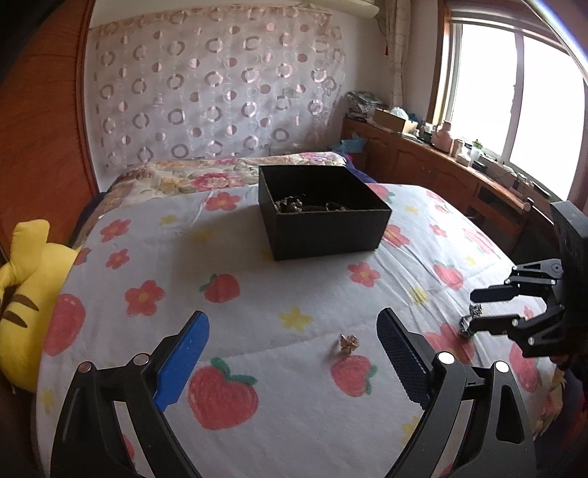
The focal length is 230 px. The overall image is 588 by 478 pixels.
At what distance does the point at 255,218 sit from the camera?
0.287 metres

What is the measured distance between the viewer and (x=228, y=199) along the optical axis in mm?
319

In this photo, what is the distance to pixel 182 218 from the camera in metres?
0.274

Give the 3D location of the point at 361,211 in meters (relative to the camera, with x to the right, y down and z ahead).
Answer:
(0.066, -0.038, 0.212)

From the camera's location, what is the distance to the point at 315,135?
6.509ft

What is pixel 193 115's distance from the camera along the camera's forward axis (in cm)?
150.9

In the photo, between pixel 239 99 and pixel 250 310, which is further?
pixel 239 99

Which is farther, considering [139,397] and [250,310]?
[250,310]

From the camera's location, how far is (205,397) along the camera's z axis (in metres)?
0.120

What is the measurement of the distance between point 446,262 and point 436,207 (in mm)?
186

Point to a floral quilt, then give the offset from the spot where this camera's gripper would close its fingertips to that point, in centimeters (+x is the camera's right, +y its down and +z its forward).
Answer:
(221, 172), offset (-38.3, -44.2, 96.9)

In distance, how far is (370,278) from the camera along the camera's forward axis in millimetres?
221

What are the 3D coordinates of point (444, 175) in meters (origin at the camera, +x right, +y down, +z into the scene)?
(0.962, -0.478, 1.153)

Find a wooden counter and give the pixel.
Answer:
[459,172]

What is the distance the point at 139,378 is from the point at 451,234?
41.5 centimetres

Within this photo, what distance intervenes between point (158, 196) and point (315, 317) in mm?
931

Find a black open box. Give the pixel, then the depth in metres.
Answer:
[323, 216], 0.204 metres

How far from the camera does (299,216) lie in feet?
0.647

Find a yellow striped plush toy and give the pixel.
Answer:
(26, 291)

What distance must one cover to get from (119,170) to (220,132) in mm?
1005

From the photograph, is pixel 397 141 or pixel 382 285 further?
pixel 397 141
